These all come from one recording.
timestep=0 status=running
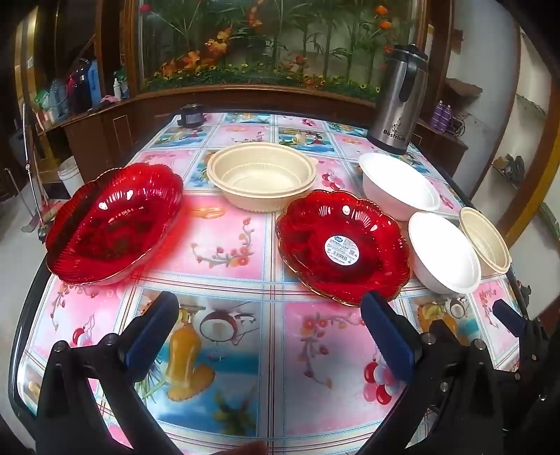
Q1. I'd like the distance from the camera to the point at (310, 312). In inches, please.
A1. 7.5 in

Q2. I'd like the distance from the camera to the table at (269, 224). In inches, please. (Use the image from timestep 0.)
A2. 10.5 in

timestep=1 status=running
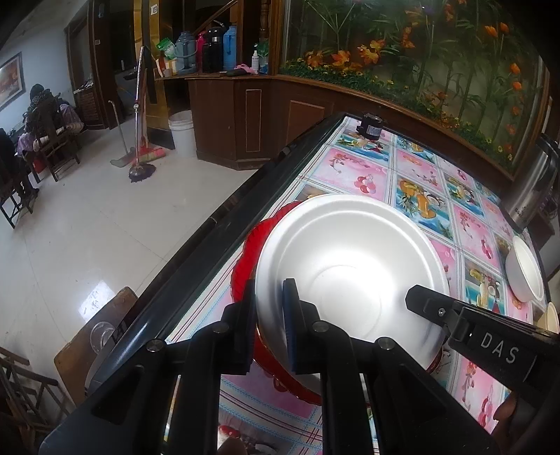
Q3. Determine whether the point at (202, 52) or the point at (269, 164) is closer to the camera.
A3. the point at (269, 164)

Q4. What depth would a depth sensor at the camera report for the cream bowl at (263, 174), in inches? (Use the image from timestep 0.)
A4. 13.3 in

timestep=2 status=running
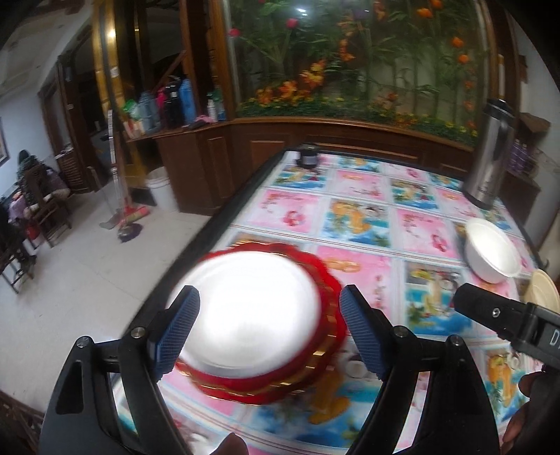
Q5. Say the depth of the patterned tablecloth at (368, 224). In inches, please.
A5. 14.5 in

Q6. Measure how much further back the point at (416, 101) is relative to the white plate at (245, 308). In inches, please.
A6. 28.8 in

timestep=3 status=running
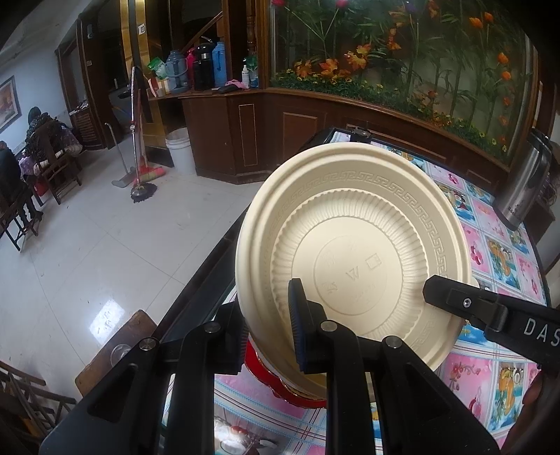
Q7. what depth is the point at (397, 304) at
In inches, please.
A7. 5.0 in

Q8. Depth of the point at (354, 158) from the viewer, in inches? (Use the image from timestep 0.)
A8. 16.7 in

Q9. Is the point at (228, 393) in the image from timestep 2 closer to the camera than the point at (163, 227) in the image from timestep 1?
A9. yes

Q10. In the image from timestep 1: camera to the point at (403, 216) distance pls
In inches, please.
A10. 5.5 in

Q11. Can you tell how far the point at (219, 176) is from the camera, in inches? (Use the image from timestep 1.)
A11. 61.4 in

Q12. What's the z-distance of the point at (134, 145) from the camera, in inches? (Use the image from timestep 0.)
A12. 16.4 in

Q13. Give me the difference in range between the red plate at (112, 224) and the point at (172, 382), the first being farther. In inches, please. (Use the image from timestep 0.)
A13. 4.4 in

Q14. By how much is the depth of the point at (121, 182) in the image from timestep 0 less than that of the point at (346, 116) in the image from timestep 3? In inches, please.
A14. 33.0 in

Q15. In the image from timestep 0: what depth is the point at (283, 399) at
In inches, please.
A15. 5.2 in

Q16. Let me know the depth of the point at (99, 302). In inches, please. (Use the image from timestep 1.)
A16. 33.6 in

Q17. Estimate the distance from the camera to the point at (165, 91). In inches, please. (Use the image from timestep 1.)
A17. 56.4 in

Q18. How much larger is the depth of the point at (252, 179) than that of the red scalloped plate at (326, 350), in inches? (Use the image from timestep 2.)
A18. 15.4 in

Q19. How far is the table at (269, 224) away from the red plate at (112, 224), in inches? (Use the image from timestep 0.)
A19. 8.7 in

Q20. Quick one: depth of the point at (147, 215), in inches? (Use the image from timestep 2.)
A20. 72.9 in

